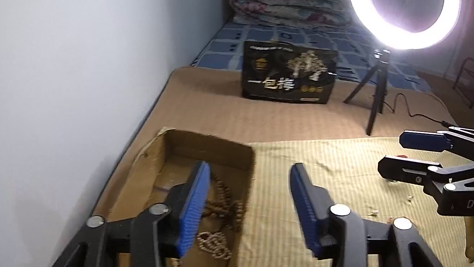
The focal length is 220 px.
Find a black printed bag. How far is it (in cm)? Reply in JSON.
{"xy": [290, 75], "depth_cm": 52.5}
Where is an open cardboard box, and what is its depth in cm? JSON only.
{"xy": [207, 147], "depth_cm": 36.6}
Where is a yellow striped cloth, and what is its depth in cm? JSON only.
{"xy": [283, 255], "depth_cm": 26.2}
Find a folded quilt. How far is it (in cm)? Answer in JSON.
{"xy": [290, 0], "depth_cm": 105.5}
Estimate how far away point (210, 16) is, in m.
0.925
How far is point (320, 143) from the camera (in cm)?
44.0
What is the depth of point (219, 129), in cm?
46.8
